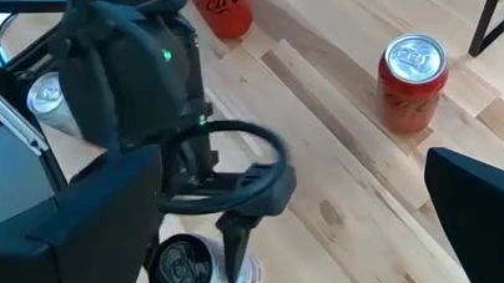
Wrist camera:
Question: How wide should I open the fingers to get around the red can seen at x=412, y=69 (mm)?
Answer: 60mm

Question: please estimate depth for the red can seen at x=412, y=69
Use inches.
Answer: 14.7in

